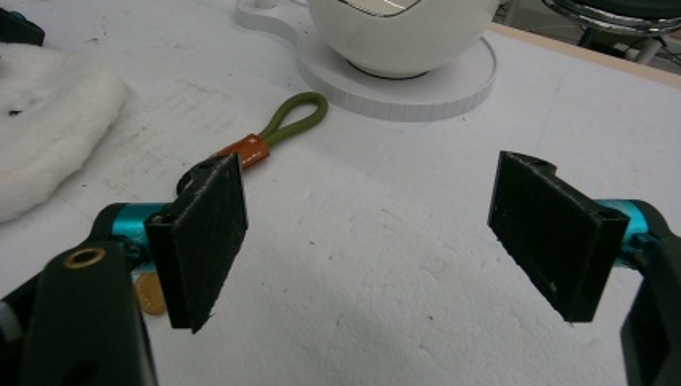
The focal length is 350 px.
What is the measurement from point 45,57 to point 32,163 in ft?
0.36

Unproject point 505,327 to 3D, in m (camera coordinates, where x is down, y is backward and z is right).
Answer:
(0.061, -0.158, 0.075)

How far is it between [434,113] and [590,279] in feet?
0.63

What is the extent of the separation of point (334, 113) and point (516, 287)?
0.16 m

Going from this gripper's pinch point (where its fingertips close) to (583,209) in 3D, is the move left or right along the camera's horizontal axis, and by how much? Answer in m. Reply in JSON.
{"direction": "right", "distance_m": 0.044}

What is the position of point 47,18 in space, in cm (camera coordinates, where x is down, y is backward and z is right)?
(-16.7, -33.4, -28.1)

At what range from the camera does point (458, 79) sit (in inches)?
10.57

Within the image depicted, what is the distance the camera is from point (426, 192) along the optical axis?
20.9 cm

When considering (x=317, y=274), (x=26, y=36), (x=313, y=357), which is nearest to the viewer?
(x=313, y=357)

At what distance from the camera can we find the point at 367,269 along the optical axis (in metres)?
0.17

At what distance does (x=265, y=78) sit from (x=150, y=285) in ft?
0.61

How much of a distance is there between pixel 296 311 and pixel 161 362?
0.06 meters

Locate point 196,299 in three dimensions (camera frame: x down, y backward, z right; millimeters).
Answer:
(24, -77, -32)

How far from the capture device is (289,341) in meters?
0.15

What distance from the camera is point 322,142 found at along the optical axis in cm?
23.3

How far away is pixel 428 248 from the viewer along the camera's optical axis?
0.18 meters

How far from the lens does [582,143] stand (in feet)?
0.80

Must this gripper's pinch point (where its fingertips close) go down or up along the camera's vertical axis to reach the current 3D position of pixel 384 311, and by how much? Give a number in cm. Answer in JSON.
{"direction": "down", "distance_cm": 4.8}

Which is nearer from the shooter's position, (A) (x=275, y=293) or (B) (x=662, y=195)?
(A) (x=275, y=293)

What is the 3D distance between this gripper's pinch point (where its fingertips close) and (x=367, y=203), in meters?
0.09

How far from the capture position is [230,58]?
0.30 meters

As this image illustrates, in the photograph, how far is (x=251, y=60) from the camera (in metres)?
0.30

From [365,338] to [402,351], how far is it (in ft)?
0.05

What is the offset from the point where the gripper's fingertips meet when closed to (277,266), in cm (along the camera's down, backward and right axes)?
(3.0, -6.0, -4.0)

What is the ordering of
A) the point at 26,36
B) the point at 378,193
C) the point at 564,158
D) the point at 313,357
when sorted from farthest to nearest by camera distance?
1. the point at 26,36
2. the point at 564,158
3. the point at 378,193
4. the point at 313,357

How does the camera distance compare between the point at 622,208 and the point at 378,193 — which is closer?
the point at 622,208
